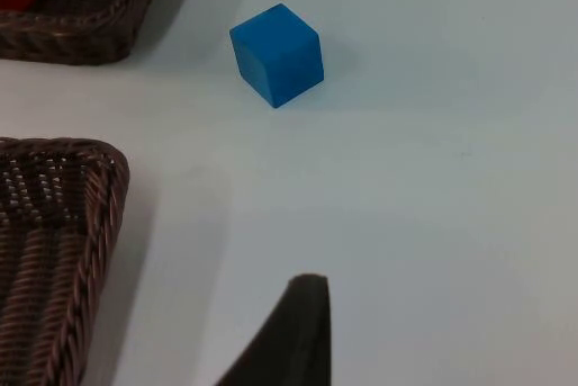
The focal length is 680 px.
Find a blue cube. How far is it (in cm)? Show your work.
Position in the image: (276, 47)
Edge pixels: (256, 15), (302, 92)
Size in pixels = √((302 - 256)² + (92 - 15)²) = 90 px
True size ≈ 6.7 cm
Depth = focal length × true size / size in pixels = 680 × 6.7 / 90 = 50.6 cm
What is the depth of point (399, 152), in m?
0.492
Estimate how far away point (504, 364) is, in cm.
38.9
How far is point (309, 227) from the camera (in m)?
0.455
